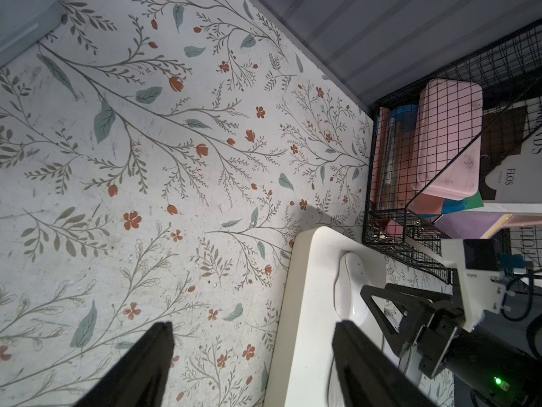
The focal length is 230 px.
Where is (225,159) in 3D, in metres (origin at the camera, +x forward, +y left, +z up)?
(0.282, 0.058, 0.051)

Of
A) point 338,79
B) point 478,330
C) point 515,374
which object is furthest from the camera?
point 338,79

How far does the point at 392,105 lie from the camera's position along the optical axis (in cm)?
51.6

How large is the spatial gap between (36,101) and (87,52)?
65mm

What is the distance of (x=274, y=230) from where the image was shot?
31.8 centimetres

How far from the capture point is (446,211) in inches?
16.87

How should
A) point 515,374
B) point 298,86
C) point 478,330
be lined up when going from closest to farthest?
1. point 515,374
2. point 478,330
3. point 298,86

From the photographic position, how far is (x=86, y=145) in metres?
0.19

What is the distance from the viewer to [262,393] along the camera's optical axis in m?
0.28

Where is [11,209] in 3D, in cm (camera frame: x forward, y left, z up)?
(16.0, 20.3, -0.5)

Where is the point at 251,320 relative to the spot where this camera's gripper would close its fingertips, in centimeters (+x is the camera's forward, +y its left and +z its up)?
(18.7, 1.6, -8.5)

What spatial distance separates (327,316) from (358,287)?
0.229 ft

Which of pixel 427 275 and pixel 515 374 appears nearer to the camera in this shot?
pixel 515 374

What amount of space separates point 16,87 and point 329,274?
41.2cm

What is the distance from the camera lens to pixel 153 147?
230 mm

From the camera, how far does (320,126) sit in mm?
403

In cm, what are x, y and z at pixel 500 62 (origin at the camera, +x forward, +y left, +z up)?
(40.6, -36.9, 21.4)

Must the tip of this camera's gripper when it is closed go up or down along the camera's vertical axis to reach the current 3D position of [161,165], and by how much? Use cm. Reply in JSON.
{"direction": "up", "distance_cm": 8.8}

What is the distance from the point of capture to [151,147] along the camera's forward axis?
0.23 meters

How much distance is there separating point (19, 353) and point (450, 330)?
381 millimetres

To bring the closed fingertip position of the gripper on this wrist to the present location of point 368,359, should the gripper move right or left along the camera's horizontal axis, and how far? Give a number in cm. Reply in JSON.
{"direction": "right", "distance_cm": 3.9}

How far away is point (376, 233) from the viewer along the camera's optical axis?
1.457 ft

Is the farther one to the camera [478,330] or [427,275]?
[427,275]

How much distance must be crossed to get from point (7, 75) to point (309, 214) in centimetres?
35.5

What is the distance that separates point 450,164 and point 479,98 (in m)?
0.13

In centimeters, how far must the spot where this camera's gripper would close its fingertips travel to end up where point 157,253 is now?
16.7

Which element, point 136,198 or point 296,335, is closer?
point 136,198
